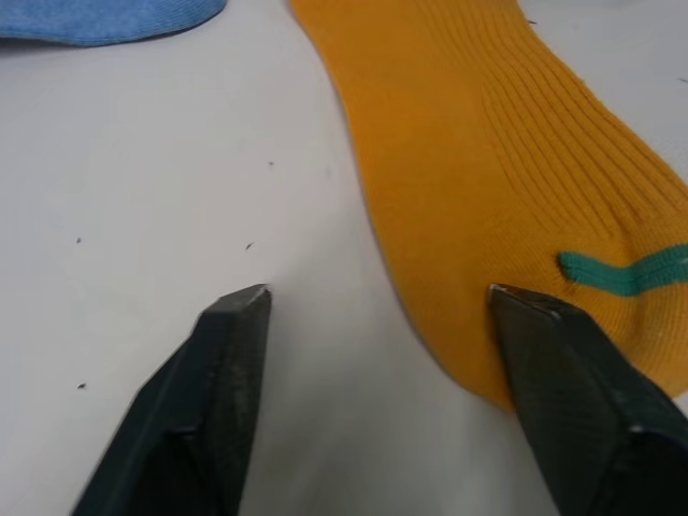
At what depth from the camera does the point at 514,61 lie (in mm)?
131

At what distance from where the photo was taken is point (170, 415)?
5.7cm

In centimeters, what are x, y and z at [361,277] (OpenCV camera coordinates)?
(0.4, 0.5, 10.4)

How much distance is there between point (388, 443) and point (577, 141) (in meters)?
0.09

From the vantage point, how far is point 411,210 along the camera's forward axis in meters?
0.10

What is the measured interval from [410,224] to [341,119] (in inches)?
1.77

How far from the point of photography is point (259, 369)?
0.283ft

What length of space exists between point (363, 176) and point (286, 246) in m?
0.03

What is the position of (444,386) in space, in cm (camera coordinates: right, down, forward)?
(2.1, 2.7, 8.9)

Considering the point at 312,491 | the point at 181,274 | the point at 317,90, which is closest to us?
the point at 312,491

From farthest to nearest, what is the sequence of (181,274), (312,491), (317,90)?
(317,90) → (181,274) → (312,491)

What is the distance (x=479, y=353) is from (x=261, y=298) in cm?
4.6

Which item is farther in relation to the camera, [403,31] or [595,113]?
[403,31]

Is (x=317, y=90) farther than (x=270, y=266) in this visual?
Yes

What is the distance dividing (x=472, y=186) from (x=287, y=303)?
5.5 centimetres

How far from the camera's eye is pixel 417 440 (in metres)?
0.09

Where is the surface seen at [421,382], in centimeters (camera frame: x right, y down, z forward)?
(1.7, 2.7, 9.1)

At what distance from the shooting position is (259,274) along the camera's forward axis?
10.4cm

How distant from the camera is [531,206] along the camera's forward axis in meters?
0.10

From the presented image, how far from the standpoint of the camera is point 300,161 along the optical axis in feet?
0.40

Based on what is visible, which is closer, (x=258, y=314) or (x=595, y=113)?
(x=258, y=314)

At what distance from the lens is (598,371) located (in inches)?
2.40

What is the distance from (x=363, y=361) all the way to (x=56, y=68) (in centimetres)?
13.3
